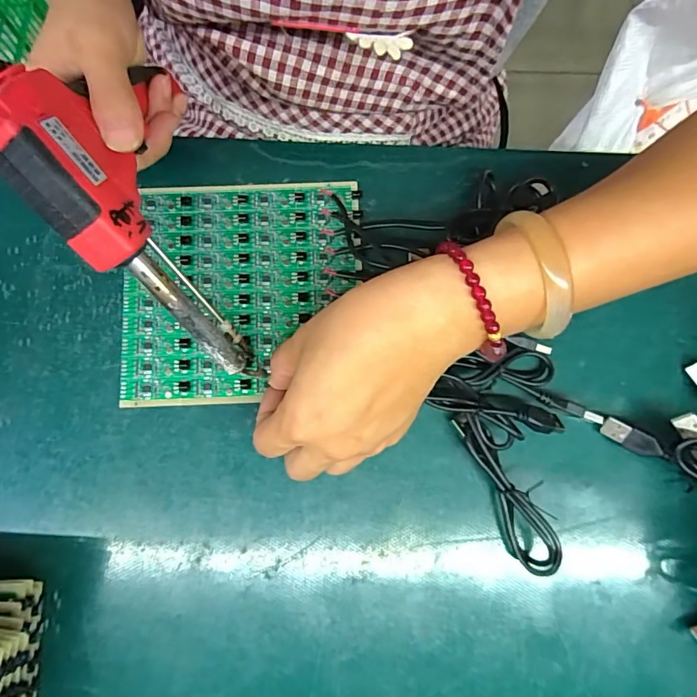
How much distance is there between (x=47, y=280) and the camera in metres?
0.275

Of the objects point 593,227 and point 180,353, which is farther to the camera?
point 180,353

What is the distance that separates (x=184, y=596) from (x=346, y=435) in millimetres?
148

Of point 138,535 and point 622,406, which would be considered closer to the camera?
point 138,535

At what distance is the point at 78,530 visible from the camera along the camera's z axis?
27.1cm

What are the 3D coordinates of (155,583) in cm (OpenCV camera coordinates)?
(-11.4, 13.4, 27.2)

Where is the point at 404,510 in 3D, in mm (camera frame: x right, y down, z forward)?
(31, 94, 290)

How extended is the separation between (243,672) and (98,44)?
340 millimetres

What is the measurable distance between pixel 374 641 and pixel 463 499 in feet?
0.309

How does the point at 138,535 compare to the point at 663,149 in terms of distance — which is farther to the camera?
the point at 138,535

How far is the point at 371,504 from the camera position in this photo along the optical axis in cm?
28.8

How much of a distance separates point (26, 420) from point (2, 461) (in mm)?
27

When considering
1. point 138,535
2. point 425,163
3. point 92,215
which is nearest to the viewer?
point 92,215

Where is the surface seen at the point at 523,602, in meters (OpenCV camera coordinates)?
(0.098, 0.144, 0.294)

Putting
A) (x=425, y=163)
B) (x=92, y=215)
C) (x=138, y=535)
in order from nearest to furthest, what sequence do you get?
(x=92, y=215)
(x=138, y=535)
(x=425, y=163)

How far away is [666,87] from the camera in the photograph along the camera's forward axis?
0.463 metres

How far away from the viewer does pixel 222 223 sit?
28.7cm

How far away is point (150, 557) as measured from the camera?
0.272 metres

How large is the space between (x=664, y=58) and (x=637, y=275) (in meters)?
0.390

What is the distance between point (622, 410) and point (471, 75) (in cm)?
22.9

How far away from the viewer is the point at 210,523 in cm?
27.8

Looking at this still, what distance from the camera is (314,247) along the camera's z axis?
29.3cm

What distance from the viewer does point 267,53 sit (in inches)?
10.53
